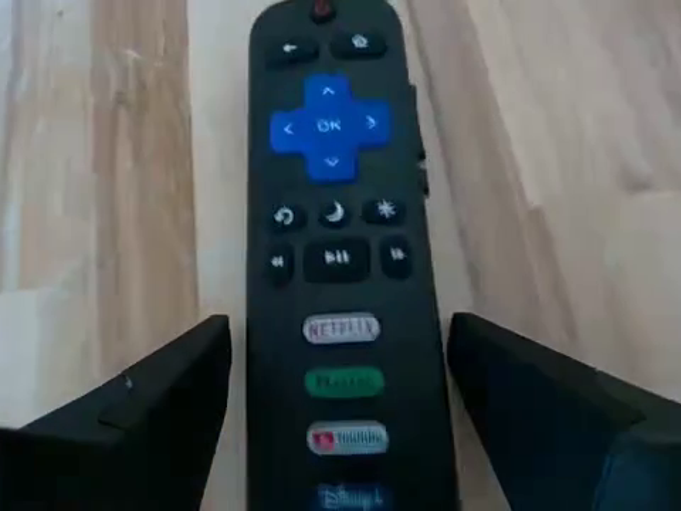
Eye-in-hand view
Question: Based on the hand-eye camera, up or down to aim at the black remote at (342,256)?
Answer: Up

